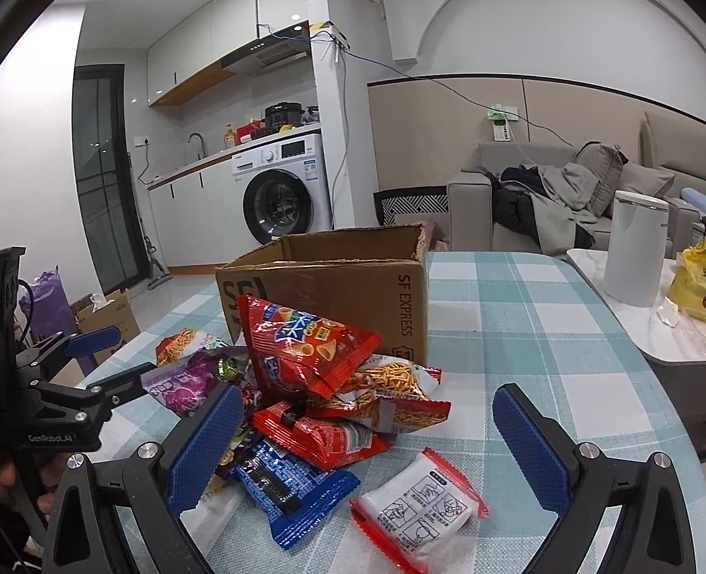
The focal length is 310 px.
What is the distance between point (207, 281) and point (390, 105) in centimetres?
225.9

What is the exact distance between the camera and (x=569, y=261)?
2.652ft

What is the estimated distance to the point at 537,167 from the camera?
1.615 metres

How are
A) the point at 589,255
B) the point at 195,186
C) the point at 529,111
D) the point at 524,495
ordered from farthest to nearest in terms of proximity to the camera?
the point at 195,186
the point at 529,111
the point at 589,255
the point at 524,495

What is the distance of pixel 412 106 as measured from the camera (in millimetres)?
2183

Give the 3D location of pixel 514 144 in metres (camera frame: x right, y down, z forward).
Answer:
(1.206, -1.102, 1.891)

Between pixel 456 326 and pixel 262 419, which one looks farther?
pixel 456 326

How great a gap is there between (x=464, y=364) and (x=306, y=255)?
0.870 ft

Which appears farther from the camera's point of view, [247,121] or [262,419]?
[247,121]

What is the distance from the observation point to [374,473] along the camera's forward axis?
0.603 feet

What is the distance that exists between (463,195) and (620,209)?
897 millimetres

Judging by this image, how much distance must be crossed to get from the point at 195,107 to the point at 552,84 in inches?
142.84

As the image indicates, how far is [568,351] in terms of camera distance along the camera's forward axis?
0.263 m

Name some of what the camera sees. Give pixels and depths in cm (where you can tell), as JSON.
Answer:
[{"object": "small white-and-red sachet", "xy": [419, 509], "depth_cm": 13.2}, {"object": "red chip bag", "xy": [305, 341], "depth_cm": 18.2}, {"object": "blue wrapper", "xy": [295, 494], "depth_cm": 15.3}, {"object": "red packet", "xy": [325, 435], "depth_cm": 16.8}, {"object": "white canister", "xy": [636, 252]}]

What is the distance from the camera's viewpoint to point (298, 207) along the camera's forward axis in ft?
6.563

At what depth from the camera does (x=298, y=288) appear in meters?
0.269

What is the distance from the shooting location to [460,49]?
1.840 metres

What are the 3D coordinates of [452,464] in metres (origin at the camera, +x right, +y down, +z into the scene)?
(0.069, 0.124, 0.179)
